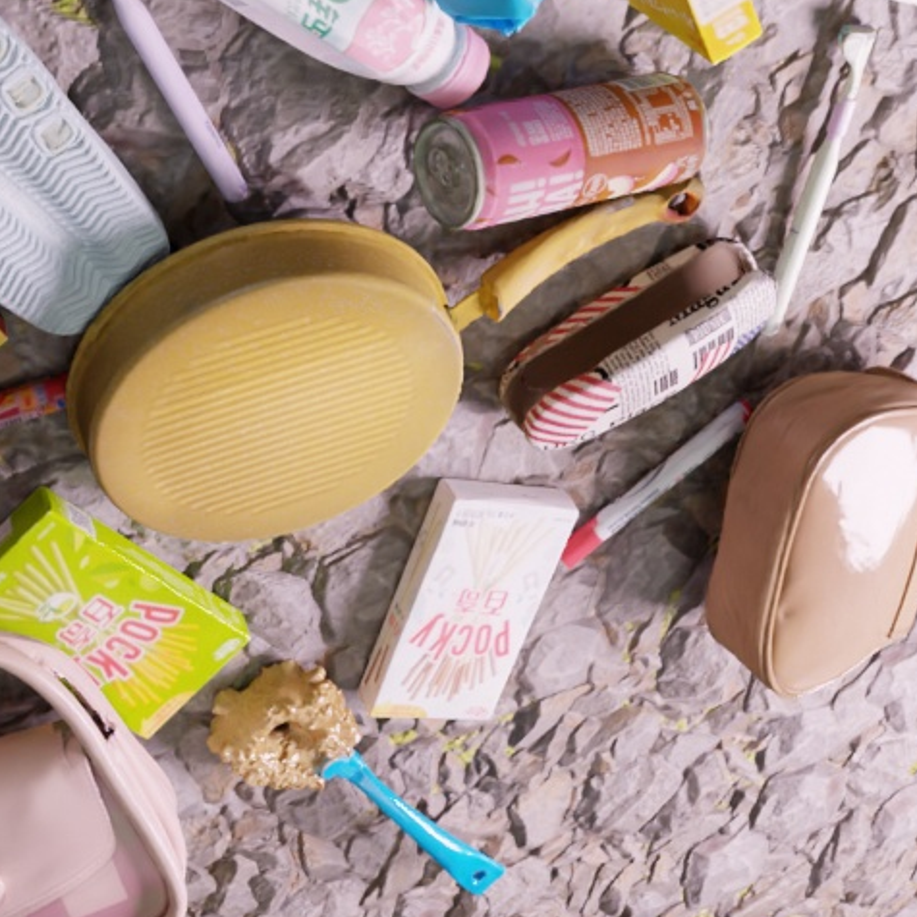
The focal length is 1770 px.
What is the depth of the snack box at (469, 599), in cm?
104.0
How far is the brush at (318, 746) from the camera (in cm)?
107.0
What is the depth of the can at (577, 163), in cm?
86.9
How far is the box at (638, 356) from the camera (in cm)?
96.8
